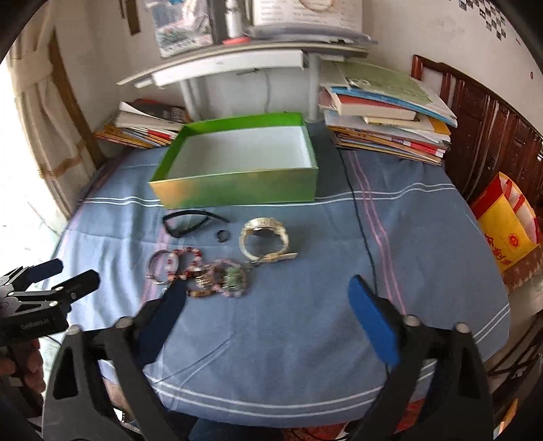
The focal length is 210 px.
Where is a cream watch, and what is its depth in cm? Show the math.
Location: (261, 225)
Edges: (262, 217), (271, 262)
Apparent span = √((271 - 262)² + (262 - 217)²) = 46 px
Actual span ≈ 6.1 cm
Depth = focal length · actual span / apparent span = 210 · 6.1 / 46 = 27.8 cm
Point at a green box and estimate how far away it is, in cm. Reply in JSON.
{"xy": [255, 158], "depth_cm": 42.9}
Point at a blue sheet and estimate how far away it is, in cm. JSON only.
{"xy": [285, 354], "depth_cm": 20.9}
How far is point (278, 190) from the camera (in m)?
0.328
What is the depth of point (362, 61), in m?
0.410
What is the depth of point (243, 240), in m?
0.288
